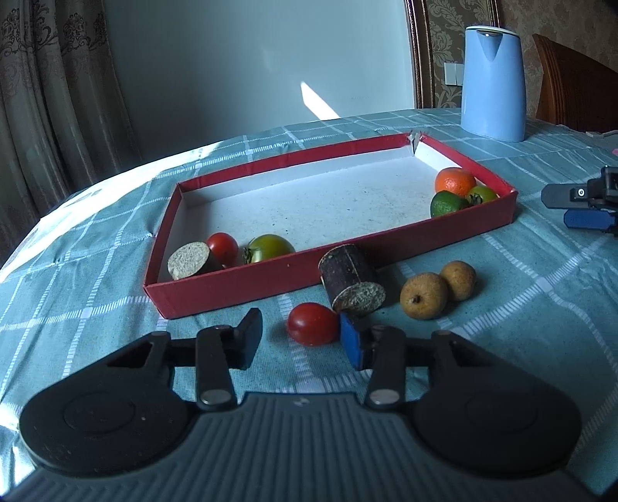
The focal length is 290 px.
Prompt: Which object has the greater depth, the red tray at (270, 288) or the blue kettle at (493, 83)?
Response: the blue kettle

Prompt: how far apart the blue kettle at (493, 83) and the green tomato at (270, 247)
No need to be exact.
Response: 51 cm

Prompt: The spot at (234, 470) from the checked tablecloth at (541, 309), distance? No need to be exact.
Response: 20 cm

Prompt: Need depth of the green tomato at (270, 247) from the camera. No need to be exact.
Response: 19 cm

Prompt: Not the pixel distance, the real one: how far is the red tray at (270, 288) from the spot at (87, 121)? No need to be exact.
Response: 115 cm

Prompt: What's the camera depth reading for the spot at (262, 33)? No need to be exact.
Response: 86 cm

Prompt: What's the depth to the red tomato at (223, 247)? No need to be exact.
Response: 21 cm

